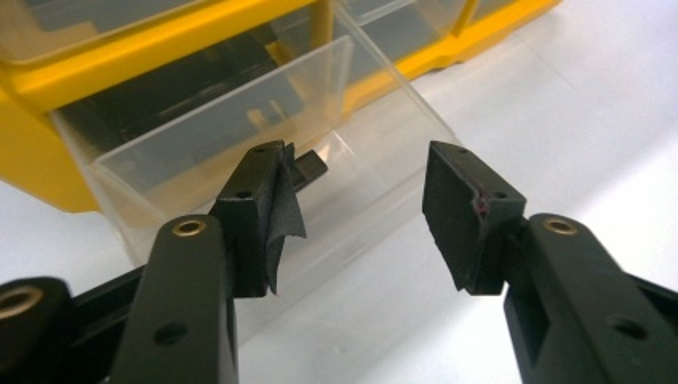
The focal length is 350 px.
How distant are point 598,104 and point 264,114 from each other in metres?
0.280

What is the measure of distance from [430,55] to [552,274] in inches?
8.86

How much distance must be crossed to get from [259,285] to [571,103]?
30.2 cm

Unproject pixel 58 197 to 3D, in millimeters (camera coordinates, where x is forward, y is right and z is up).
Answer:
(140, -114, -2)

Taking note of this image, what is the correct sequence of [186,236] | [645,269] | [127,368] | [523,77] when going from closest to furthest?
[127,368], [186,236], [645,269], [523,77]

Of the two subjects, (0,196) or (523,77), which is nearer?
(0,196)

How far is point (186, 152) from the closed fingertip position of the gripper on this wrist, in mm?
82

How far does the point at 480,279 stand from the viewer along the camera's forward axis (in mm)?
88

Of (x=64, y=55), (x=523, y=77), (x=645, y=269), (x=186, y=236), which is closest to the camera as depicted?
(x=186, y=236)

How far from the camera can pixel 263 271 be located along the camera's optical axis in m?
0.087

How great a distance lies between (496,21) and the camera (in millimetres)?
273

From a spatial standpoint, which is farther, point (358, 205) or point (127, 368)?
point (358, 205)

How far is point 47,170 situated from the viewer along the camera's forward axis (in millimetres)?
125

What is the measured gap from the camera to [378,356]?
0.647 ft

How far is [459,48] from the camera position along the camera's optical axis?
261 mm

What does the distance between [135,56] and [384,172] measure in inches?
6.40

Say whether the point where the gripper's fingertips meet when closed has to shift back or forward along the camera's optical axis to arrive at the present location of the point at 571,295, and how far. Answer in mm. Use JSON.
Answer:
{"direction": "back", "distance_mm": 49}

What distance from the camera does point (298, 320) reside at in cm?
20.0

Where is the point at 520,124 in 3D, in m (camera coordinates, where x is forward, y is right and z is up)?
(0.269, 0.141, 0.053)

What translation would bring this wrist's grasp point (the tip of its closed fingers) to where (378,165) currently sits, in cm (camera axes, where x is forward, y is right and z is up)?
(13.5, 2.2, 1.4)

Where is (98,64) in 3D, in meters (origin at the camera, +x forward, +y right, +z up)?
(0.114, -0.080, 0.042)

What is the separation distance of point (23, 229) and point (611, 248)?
37.7 cm

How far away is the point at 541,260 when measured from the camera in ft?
0.226

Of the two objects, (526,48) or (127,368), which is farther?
(526,48)

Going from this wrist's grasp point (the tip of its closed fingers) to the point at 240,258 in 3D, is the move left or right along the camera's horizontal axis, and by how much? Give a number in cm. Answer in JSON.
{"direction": "left", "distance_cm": 2.9}

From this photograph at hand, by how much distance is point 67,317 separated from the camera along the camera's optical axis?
0.062m

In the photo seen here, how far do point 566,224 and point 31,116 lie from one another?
6.00 inches
